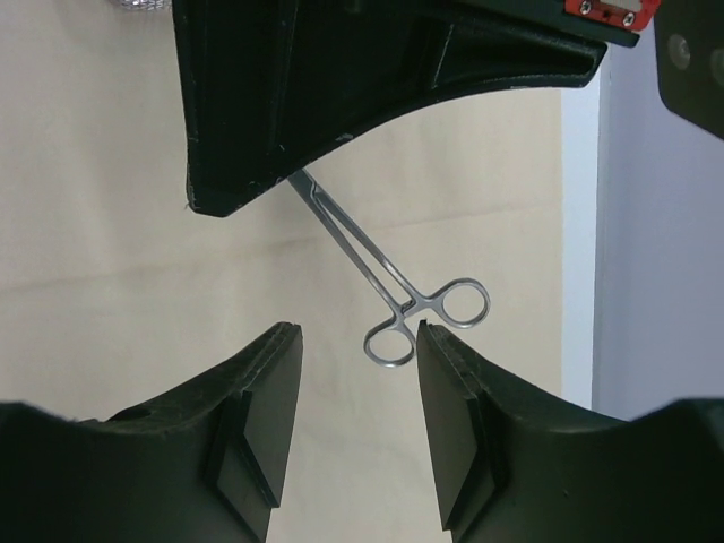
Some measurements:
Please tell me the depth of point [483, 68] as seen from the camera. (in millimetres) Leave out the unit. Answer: 110
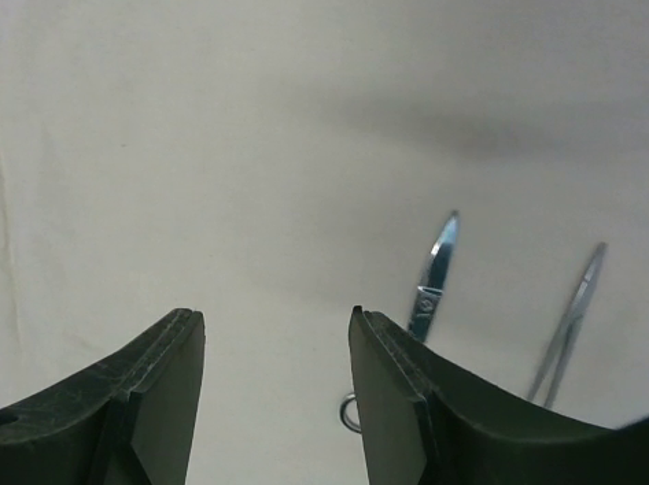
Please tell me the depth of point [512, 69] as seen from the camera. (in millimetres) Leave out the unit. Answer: 213
